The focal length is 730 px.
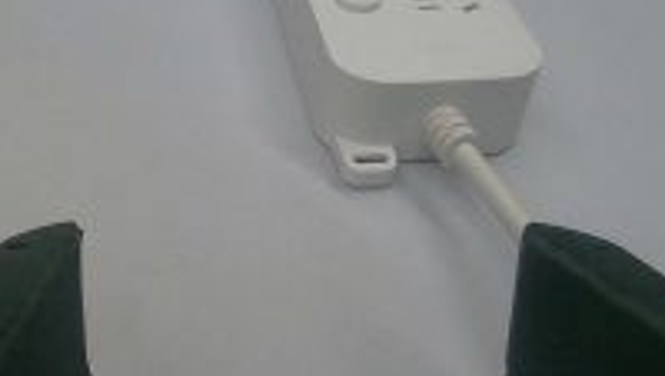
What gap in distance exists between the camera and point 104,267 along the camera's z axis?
190 millimetres

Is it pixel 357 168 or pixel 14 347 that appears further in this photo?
pixel 357 168

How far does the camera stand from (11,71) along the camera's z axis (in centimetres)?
24.5

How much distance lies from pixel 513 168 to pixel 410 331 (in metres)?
0.078

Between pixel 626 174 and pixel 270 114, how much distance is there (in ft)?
0.384

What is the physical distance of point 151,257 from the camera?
19.5 centimetres

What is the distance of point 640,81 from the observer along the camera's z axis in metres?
0.292

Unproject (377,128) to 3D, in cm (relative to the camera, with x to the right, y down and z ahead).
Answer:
(1.3, -1.8, 22.4)

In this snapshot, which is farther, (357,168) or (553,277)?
(357,168)

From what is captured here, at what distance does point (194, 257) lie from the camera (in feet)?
0.649

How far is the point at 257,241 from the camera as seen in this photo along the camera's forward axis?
0.205 meters

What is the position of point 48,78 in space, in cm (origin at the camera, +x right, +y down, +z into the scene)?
(-10.0, -3.9, 24.5)

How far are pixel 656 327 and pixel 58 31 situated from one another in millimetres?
242

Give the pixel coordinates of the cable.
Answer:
[487, 184]

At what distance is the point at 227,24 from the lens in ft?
0.927

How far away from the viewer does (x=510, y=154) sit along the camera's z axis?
0.821 ft

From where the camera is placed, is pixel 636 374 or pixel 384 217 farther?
pixel 384 217

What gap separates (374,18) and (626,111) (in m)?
0.103
